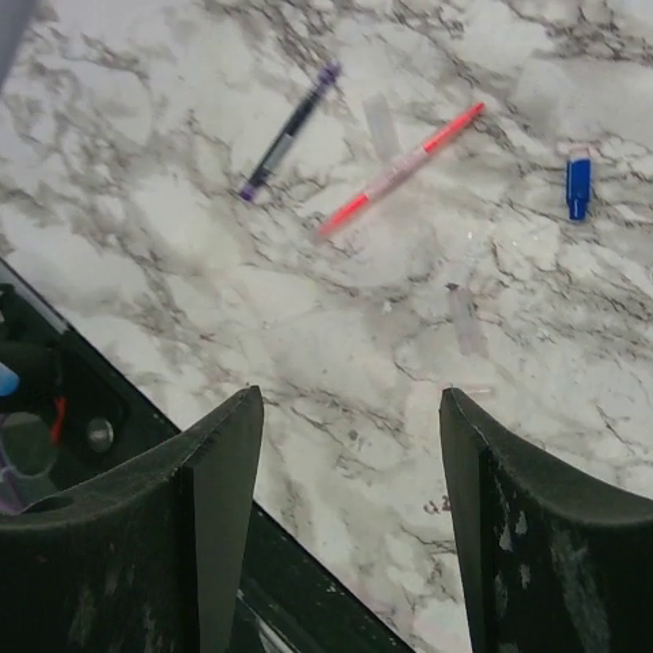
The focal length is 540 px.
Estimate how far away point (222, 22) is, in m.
0.424
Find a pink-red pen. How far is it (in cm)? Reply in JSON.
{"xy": [415, 159], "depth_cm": 34.4}
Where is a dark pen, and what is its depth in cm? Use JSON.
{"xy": [328, 75], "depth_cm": 38.0}
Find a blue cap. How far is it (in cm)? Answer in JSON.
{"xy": [578, 182], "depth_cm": 30.2}
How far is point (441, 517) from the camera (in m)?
0.338
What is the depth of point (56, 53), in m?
0.504
